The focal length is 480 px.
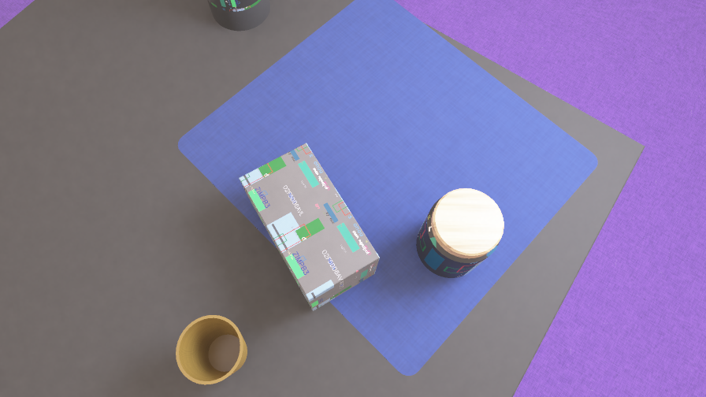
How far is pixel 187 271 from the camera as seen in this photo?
58.0 cm

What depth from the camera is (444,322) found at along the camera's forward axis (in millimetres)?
566

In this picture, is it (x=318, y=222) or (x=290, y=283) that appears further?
(x=290, y=283)

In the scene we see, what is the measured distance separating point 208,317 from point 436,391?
264mm

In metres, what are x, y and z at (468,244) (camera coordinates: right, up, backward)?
(0.118, -0.047, -0.491)

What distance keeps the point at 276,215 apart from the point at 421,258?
18.5 centimetres

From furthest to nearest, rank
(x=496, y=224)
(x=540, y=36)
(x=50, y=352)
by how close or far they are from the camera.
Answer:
(x=540, y=36), (x=50, y=352), (x=496, y=224)

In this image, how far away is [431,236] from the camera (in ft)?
1.68

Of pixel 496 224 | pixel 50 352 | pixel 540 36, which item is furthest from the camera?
pixel 540 36

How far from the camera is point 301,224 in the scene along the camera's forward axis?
516mm

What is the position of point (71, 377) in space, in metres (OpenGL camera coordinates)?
(-0.314, -0.200, -0.535)

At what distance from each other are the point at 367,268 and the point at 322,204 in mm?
86

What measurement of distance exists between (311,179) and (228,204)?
0.14 m

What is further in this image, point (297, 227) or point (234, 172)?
point (234, 172)

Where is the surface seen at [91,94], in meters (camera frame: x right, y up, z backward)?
(-0.362, 0.143, -0.663)

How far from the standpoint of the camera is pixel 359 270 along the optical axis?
50.5cm

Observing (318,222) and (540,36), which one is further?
(540,36)

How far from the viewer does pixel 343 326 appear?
56.2 cm

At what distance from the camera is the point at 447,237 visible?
493 millimetres

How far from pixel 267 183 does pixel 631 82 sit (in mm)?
1376

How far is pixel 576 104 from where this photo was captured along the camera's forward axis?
1438 millimetres

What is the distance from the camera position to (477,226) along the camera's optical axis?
49.8cm

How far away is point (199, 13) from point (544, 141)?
531 mm
